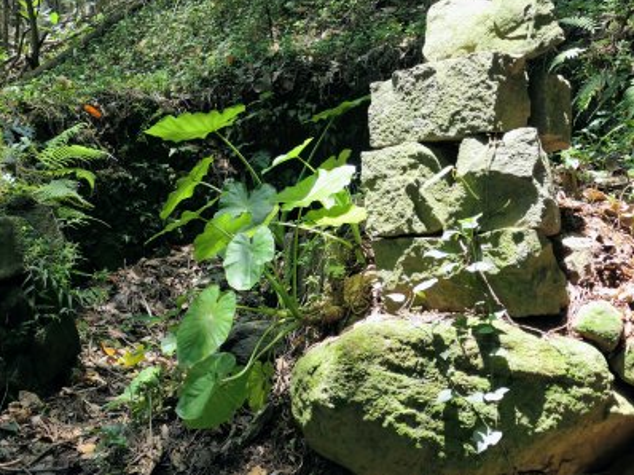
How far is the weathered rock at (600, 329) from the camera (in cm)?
274.8
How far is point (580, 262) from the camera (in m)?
3.072
